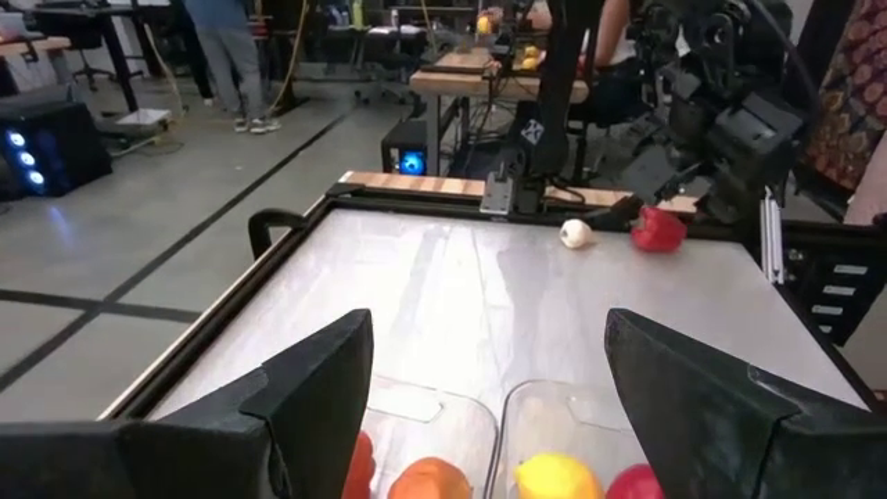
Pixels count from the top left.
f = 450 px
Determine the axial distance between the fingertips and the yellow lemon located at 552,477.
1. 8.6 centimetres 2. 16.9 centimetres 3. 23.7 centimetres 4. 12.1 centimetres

2

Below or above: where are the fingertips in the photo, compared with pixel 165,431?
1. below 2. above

2

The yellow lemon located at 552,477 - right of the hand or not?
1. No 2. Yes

2

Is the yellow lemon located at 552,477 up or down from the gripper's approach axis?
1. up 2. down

2

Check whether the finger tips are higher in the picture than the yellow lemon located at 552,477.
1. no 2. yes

2

